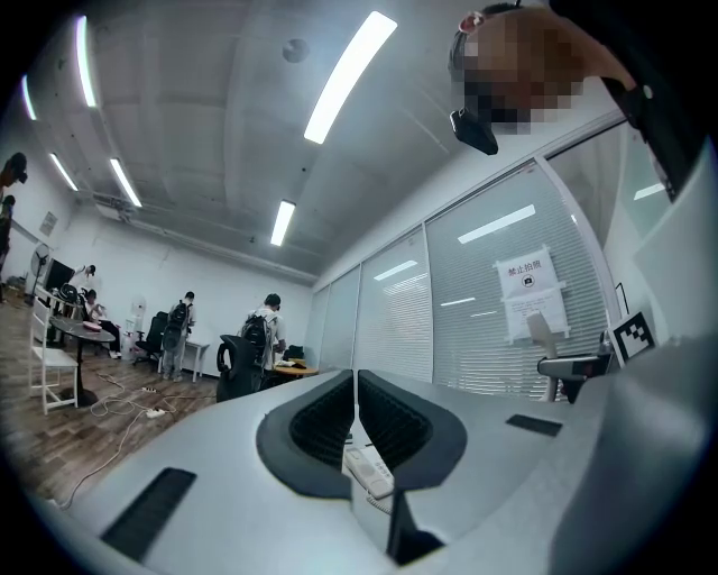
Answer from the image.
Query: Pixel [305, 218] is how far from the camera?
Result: 3.29 meters
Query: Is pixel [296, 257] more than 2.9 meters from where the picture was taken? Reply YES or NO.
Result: YES
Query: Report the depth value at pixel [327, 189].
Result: 2.61 meters
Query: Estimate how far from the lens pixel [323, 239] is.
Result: 3.88 meters
